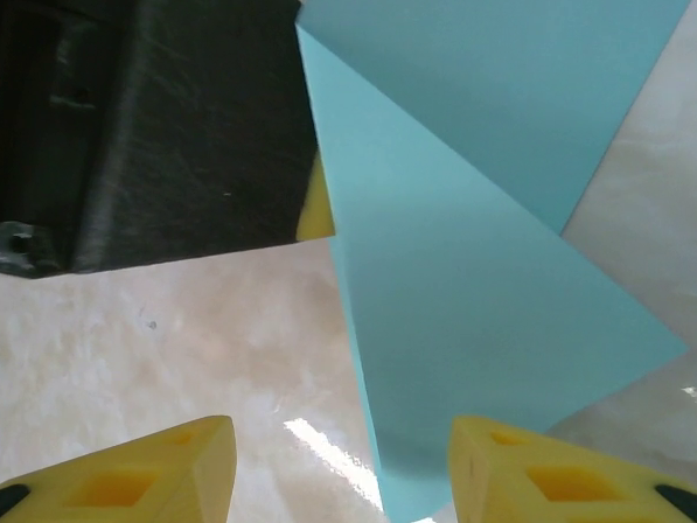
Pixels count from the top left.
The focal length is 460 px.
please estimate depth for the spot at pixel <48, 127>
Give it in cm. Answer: 6.7
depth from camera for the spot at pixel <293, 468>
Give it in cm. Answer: 16.0
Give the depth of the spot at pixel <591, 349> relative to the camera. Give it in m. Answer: 0.117
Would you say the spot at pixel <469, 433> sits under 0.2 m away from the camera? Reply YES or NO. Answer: YES.
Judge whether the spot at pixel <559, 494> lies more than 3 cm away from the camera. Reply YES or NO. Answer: YES.
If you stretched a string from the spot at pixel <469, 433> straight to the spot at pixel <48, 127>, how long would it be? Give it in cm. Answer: 8.3
